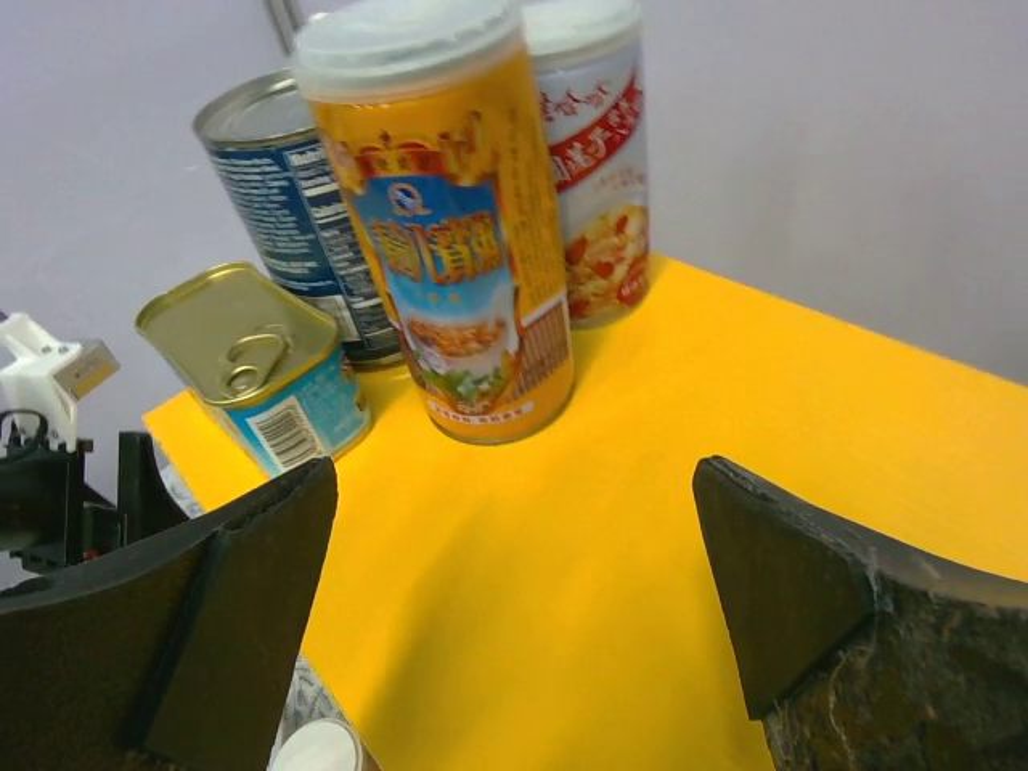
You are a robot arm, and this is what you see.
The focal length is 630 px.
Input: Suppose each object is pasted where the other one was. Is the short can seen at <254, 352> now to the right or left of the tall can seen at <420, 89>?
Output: right
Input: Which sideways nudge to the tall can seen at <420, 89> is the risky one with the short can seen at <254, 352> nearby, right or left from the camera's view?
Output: left
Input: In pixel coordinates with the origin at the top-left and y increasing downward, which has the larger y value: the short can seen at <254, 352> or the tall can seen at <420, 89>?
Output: the short can
